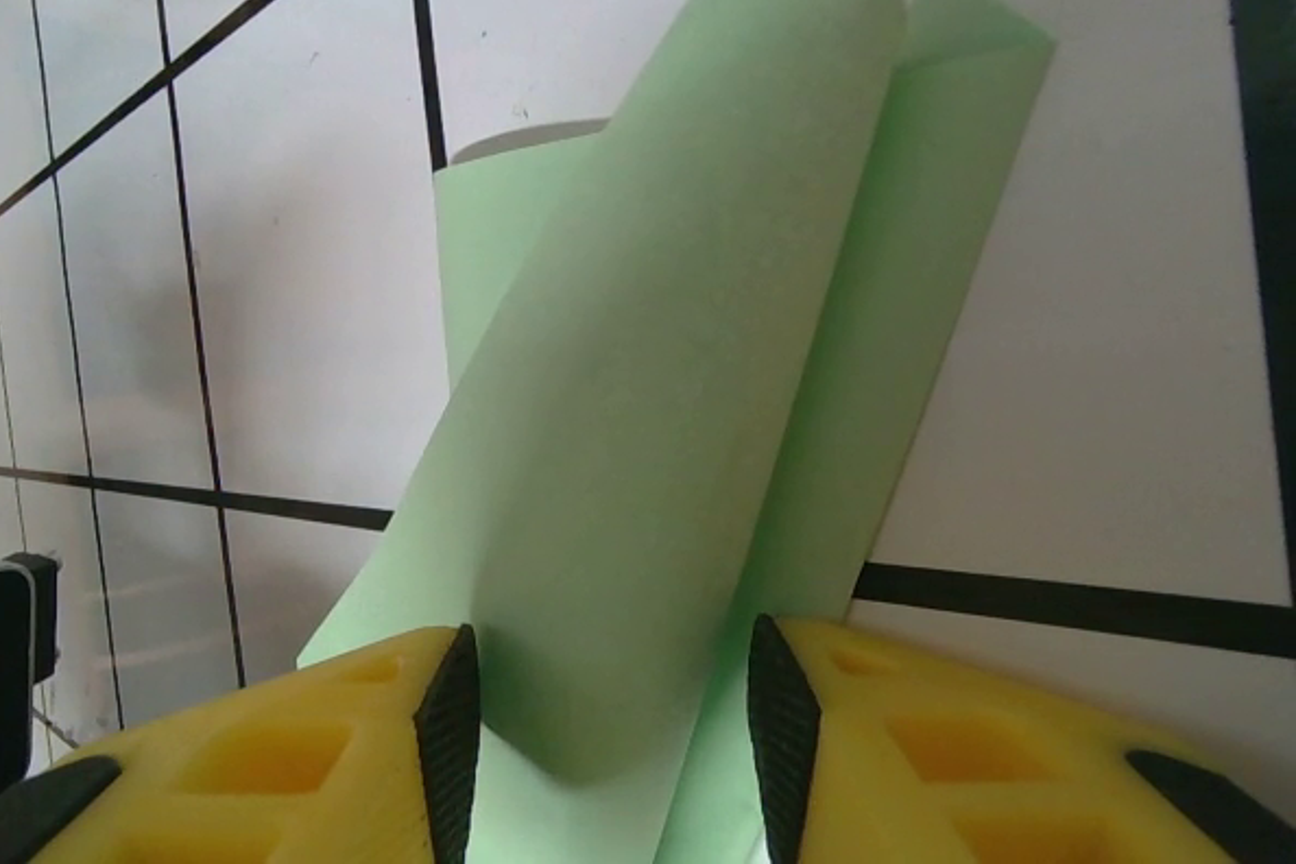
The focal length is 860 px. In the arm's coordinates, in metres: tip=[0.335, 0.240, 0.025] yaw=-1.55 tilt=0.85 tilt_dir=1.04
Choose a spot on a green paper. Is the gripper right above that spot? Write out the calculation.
Green paper: at (969, 79)
Spot straight below the gripper: (625, 663)
Gap right in the picture ~ 0.032 m
Gap up in the picture ~ 0.059 m
Picture right, in the arm's axes = (cos(yaw), sin(yaw)) = (cos(-1.55), sin(-1.55)) = (0.021, -1.000)
Picture up, in the arm's axes = (-sin(yaw), cos(yaw)) = (1.000, 0.021)
Move = gap right * picture right + gap up * picture up = 0.032 * (0.021, -1.000) + 0.059 * (1.000, 0.021) = (0.060, -0.031) m
Goal = tip + move = (0.335, 0.240) + (0.060, -0.031) = (0.395, 0.209) m
Distance to move = sqrt(0.060**2 + (-0.031)**2) = 0.068 m
Lined up (within 0.02 m)? 0.068 >= 0.02, so no
